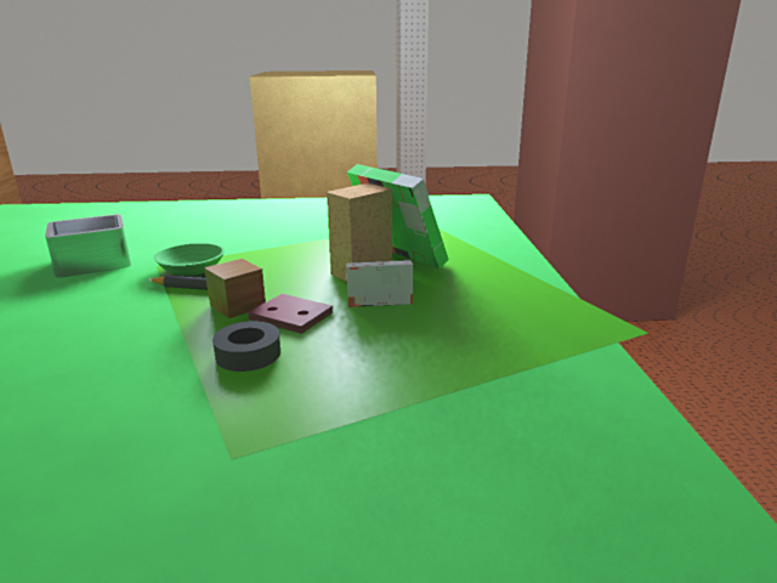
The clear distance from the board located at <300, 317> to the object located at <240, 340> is 26 mm.
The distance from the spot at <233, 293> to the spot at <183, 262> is 178 mm.
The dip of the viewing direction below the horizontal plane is 23°.
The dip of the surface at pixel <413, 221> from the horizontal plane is 66°.
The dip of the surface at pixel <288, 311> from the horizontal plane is 0°.
